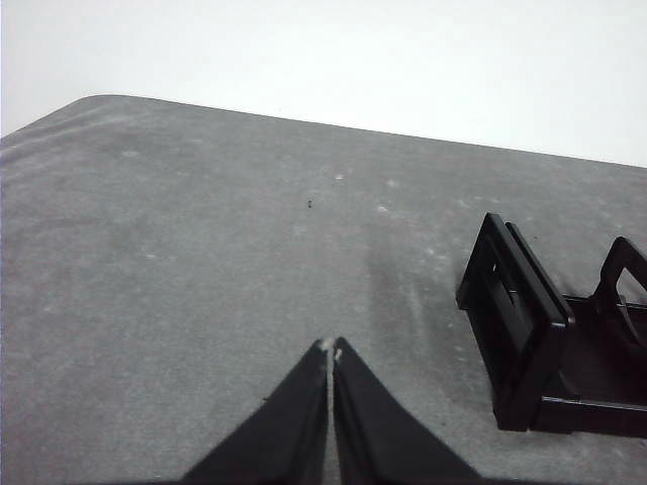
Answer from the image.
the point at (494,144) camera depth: 0.727 meters
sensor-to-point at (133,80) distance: 0.699 meters
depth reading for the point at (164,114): 0.664 meters
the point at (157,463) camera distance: 0.221 meters
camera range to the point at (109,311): 0.305 meters
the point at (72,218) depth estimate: 0.398 meters
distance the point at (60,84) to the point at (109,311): 0.561 meters
